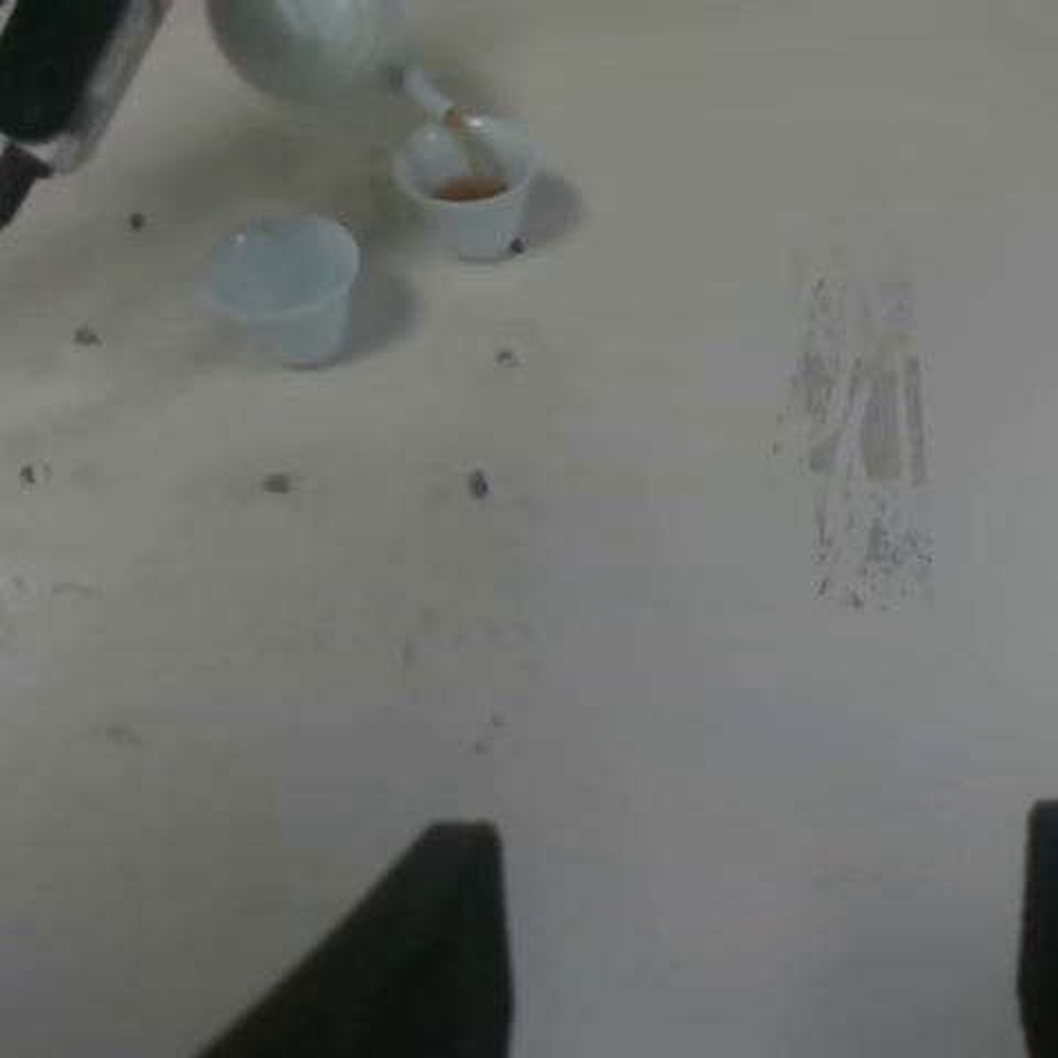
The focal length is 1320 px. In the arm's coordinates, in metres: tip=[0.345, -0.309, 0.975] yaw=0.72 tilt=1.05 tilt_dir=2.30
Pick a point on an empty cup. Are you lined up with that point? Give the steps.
Empty cup: at (285, 285)
Going straight down, the gripper lands: below the picture
Gap right in the picture ≈ -0.167 m
Gap up in the picture ≈ 0.339 m
Picture right, in the arm's axes = (cos(yaw), sin(yaw)) = (cos(0.72), sin(0.72)) = (0.752, 0.659)
Picture up, in the arm's axes = (-sin(yaw), cos(yaw)) = (-0.659, 0.752)
Move = gap right × picture right + gap up × picture up = -0.167 × (0.752, 0.659) + 0.339 × (-0.659, 0.752) = (-0.349, 0.145) m
New position = tip + move = (0.345, -0.309) + (-0.349, 0.145) = (-0.004, -0.164) m
Distance to move = √((-0.349)² + 0.145²) = 0.378 m
Lined up (within 0.02 m)? 0.378 ≥ 0.02, so no
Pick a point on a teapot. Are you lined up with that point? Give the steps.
Teapot: at (309, 40)
Going straight down, the gripper lands: below the picture
Gap right in the picture ≈ -0.145 m
Gap up in the picture ≈ 0.380 m
Picture right, in the arm's axes = (cos(yaw), sin(yaw)) = (cos(0.72), sin(0.72)) = (0.752, 0.659)
Picture up, in the arm's axes = (-sin(yaw), cos(yaw)) = (-0.659, 0.752)
Move = gap right × picture right + gap up × picture up = -0.145 × (0.752, 0.659) + 0.380 × (-0.659, 0.752) = (-0.359, 0.190) m
New position = tip + move = (0.345, -0.309) + (-0.359, 0.190) = (-0.014, -0.119) m
Distance to move = √((-0.359)² + 0.190²) = 0.406 m
Lined up (within 0.02 m)? 0.406 ≥ 0.02, so no
